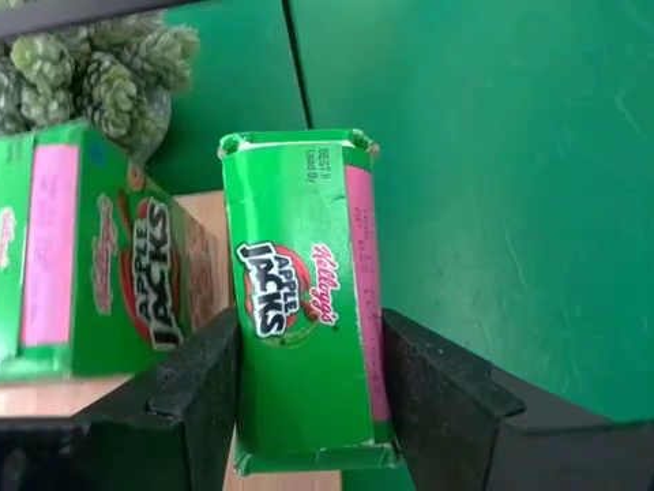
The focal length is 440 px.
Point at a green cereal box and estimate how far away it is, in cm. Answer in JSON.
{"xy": [305, 292], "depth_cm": 8.9}
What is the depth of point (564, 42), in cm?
27.4
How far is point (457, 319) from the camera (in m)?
0.25
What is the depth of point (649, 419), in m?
0.22
